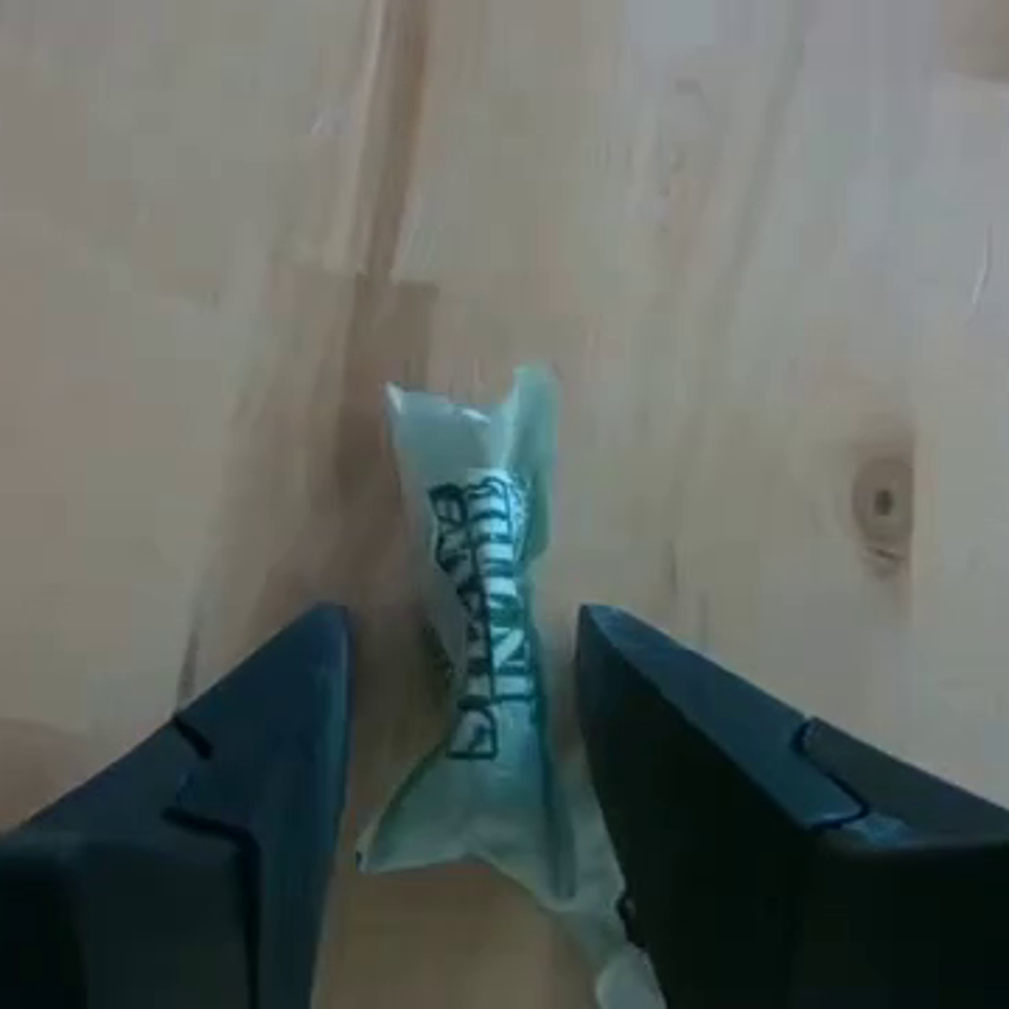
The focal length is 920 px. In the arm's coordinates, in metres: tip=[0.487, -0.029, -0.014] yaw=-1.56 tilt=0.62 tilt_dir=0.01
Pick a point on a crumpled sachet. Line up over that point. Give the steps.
Crumpled sachet: pixel (480, 623)
Where the gripper would land: (485, 656)
Error right in the image ~ -0.002 m
Error up in the image ~ 0.002 m
Image right, in the arm's axes = (cos(yaw), sin(yaw)) = (cos(-1.56), sin(-1.56)) = (0.011, -1.000)
Image up, in the arm's axes = (-sin(yaw), cos(yaw)) = (1.000, 0.011)
Move = error right * image right + error up * image up = -0.002 * (0.011, -1.000) + 0.002 * (1.000, 0.011) = (0.002, 0.002) m
Target = tip + move = (0.487, -0.029) + (0.002, 0.002) = (0.489, -0.027) m
Distance to move = sqrt(0.002**2 + 0.002**2) = 0.003 m
Lined up already (within 0.02 m)? 0.003 < 0.02, so yes
